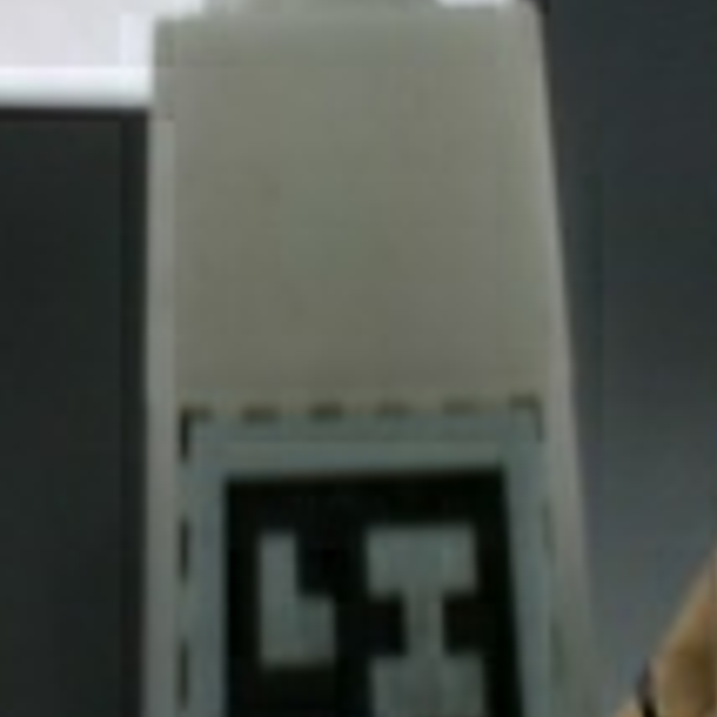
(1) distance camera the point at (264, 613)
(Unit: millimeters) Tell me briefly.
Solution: Its depth is about 69 mm.
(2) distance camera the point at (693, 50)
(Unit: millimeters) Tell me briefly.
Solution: Its depth is about 240 mm.
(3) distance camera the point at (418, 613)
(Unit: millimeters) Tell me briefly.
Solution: Its depth is about 70 mm.
